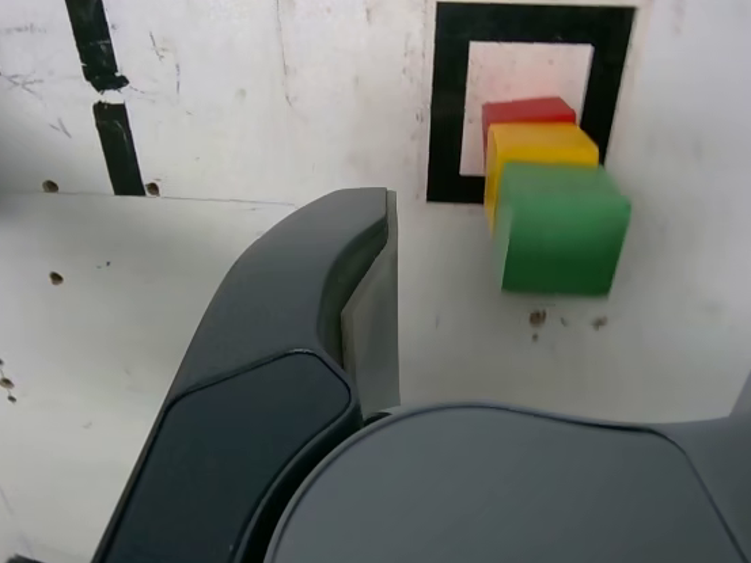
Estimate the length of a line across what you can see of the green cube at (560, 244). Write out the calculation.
True size ~ 4.9 cm
Endpoints: (558, 293), (565, 166)
Apparent size = sqrt((565 - 558)**2 + (293 - 166)**2) = 127 px
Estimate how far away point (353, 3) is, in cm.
26.0
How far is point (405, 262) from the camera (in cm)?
32.5
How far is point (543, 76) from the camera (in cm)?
26.9
